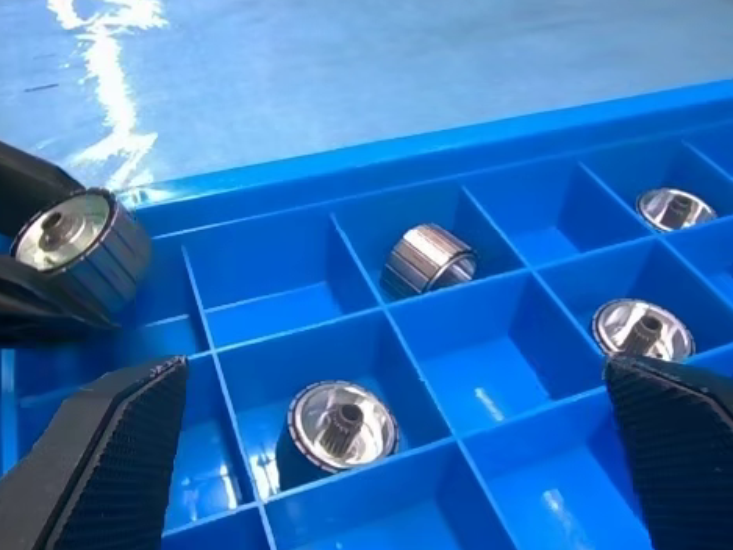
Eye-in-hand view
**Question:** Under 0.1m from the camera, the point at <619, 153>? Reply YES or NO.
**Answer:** NO

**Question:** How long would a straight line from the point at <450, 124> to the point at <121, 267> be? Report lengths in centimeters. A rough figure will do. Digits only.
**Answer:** 25

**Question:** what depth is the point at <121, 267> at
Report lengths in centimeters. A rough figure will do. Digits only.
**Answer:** 17

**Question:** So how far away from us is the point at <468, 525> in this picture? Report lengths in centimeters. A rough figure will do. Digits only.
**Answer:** 18

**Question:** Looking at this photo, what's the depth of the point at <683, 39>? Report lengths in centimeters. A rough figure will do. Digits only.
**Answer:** 47

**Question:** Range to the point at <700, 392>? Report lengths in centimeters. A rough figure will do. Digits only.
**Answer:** 8

